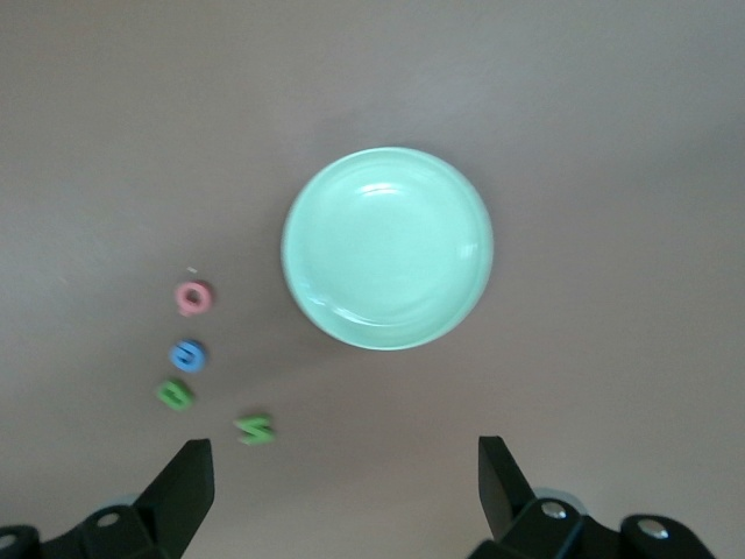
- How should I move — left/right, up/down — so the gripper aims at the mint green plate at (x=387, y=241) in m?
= 0.03 right, 0.07 up
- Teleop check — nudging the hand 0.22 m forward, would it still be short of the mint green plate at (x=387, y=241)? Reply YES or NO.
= YES
